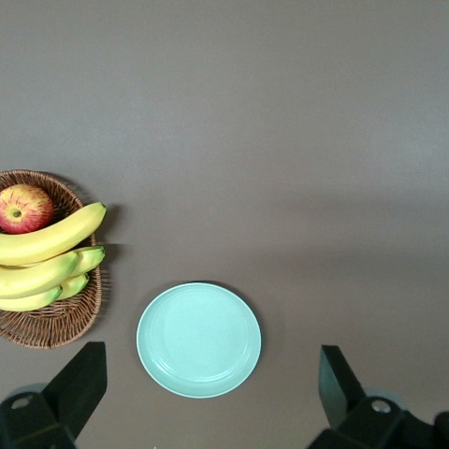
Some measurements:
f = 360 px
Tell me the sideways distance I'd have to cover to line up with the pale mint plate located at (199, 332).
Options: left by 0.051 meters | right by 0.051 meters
left by 0.051 meters
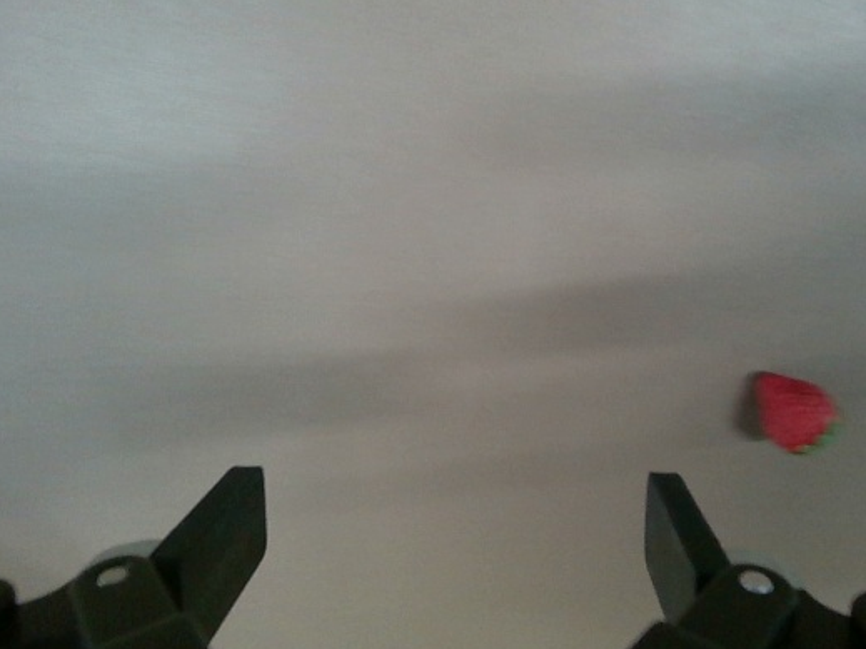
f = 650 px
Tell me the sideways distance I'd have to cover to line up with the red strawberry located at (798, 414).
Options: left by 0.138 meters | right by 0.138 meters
right by 0.138 meters
